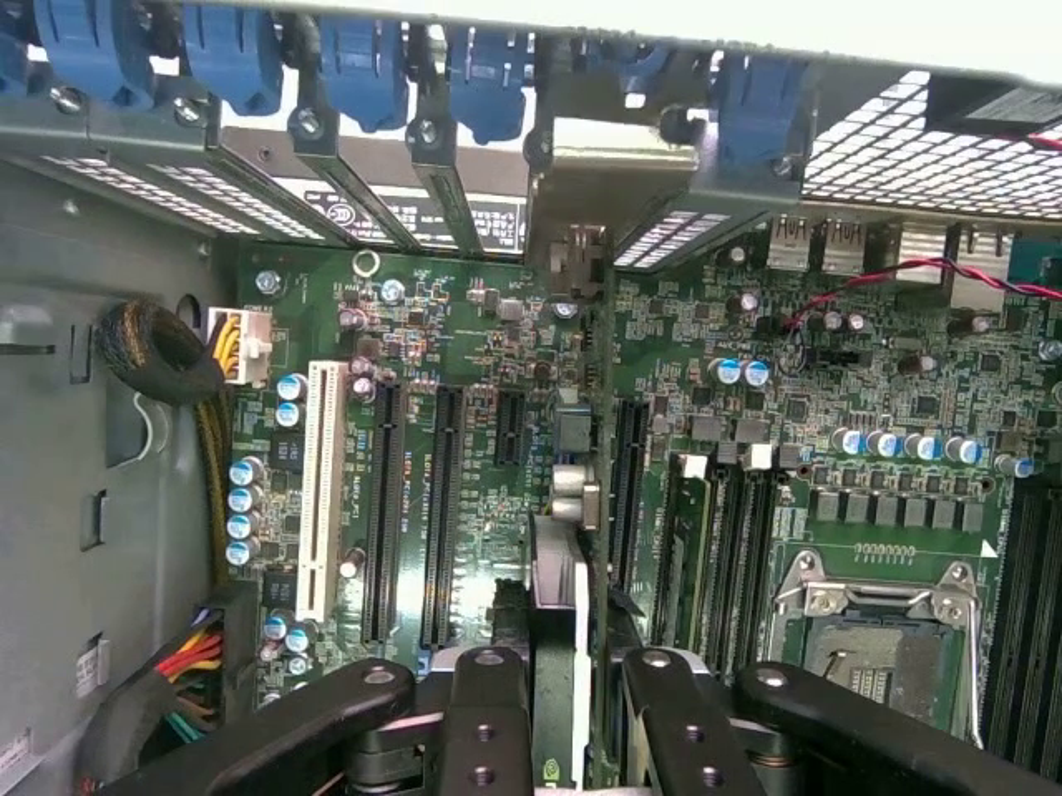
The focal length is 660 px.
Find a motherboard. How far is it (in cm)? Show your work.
Pixel: (802, 481)
Edge pixels: (234, 449), (1013, 492)
Span in pixels = sqrt((1013 - 234)**2 + (492 - 449)**2) = 780 px
True span ~ 27.5 cm
Distance from the camera = focal length * true span / span in pixels = 660 * 27.5 / 780 = 23.3 cm
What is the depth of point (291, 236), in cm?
20.3
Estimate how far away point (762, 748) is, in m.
0.095
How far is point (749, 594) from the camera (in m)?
0.228
